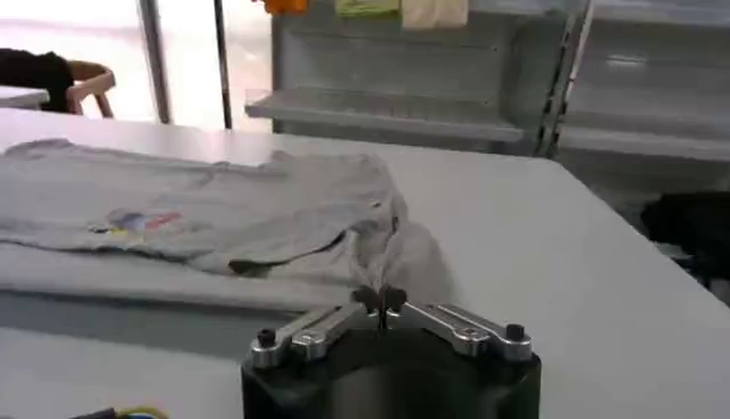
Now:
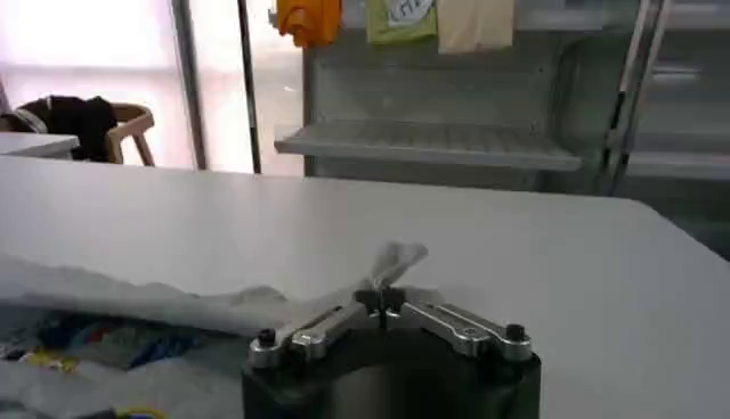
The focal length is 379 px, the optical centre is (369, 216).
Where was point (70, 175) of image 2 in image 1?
[58, 126]
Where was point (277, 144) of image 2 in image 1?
[248, 108]
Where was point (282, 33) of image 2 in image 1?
[253, 0]
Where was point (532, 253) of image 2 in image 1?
[464, 193]
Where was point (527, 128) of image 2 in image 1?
[481, 102]
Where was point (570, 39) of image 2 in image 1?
[521, 22]
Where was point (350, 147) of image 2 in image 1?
[318, 113]
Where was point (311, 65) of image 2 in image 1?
[281, 32]
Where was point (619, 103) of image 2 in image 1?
[554, 83]
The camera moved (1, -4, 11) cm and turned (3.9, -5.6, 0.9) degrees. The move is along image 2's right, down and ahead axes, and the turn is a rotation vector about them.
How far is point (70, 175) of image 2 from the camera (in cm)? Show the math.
Same point in image 1: (58, 126)
Lens distortion: small
Corrected for the turn = (58, 126) rotated by (-3.9, 5.6, -0.9) degrees = (118, 162)
Disparity in x = 118 - 70 = 48 px
Pixels from centre = 118 - 369 = -251 px
Depth = (focal length * move right - pixels from centre * move ahead) / disparity = (379 * 1 - (-251) * 11) / 48 = (379 - (-2761)) / 48 = 3140 / 48 = 65.4 cm
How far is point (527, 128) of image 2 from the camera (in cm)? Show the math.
Same point in image 1: (481, 102)
Lens distortion: small
Corrected for the turn = (481, 102) rotated by (-3.9, 5.6, -0.9) degrees = (518, 124)
Disparity in x = 518 - 527 = -9 px, too small to triangulate
Estimated depth: about 137.5 cm
